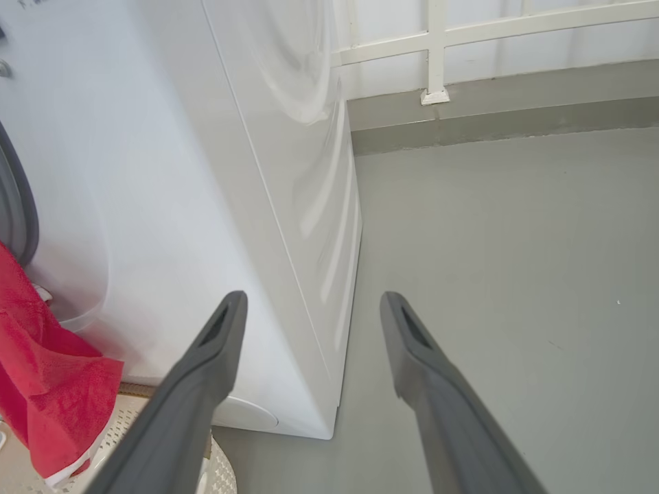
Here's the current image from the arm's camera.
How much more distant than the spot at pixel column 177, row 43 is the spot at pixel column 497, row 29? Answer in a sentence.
The spot at pixel column 497, row 29 is farther by 27.4 inches.
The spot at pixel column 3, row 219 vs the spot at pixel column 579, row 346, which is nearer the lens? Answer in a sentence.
It's the spot at pixel column 3, row 219.
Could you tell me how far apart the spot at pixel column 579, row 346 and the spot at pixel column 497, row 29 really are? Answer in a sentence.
I'd say 30.0 inches.
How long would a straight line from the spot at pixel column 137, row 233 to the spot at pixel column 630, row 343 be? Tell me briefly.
About 22.8 inches, straight-line.
